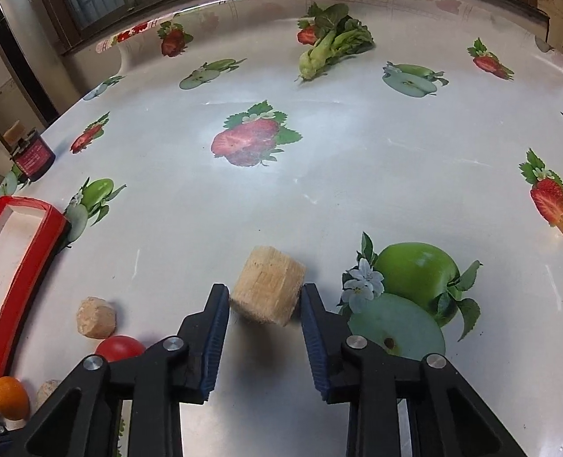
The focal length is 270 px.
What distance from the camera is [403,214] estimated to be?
15.3 cm

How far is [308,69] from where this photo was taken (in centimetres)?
25.4

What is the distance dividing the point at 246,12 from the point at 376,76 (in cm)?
25.5

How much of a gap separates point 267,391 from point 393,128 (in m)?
0.20

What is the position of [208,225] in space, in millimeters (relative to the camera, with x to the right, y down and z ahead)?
(-47, -2, 170)

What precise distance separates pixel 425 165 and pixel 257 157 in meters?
0.12

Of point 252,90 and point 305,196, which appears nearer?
point 305,196

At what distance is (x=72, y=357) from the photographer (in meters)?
0.13

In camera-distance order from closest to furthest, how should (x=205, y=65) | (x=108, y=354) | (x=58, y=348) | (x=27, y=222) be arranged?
(x=108, y=354)
(x=58, y=348)
(x=27, y=222)
(x=205, y=65)

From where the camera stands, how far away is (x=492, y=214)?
14.1cm

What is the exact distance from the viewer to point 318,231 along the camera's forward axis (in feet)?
0.51

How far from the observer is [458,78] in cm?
23.9

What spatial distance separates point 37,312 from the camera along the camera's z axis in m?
0.15

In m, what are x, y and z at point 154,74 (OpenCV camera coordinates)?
(-0.215, -0.267, 0.379)

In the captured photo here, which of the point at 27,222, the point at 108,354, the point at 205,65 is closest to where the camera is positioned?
the point at 108,354

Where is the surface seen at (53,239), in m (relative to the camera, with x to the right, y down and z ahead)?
(-0.196, 0.011, 0.174)

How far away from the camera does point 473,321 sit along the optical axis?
110mm

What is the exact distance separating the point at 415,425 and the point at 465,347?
69mm

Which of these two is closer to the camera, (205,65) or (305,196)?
(305,196)

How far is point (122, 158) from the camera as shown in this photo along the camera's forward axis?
240 millimetres

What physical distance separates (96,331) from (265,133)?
7.51 inches

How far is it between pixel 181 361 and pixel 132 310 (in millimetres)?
91

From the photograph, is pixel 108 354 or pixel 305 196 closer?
pixel 108 354
